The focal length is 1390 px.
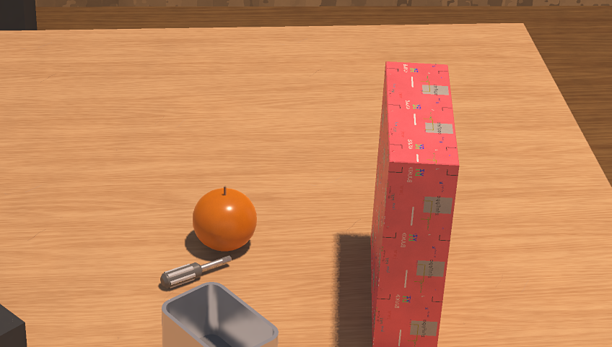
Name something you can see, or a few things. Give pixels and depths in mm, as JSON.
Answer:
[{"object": "box", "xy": [413, 204], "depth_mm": 1214}]

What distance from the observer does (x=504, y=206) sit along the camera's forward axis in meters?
1.517

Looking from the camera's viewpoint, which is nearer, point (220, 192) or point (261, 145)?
point (220, 192)

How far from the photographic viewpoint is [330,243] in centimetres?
144.5

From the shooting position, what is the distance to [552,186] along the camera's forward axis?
1.554 meters

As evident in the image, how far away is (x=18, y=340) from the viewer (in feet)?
4.074

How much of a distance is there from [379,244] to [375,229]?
0.081m

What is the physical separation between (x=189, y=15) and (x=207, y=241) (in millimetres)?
2549

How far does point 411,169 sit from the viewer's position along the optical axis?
3.916 ft

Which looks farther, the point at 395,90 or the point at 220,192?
the point at 220,192

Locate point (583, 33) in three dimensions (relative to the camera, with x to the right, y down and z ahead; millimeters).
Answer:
(777, -391, 3902)

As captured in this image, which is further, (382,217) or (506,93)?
(506,93)

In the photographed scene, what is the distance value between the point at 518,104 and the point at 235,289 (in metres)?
0.508

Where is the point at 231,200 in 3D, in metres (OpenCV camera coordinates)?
(-0.075, 0.027, 1.399)

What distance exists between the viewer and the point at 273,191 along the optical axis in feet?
4.996

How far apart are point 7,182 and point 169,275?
26.0cm

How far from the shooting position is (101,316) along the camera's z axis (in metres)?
1.331

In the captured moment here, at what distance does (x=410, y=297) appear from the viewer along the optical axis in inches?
49.95
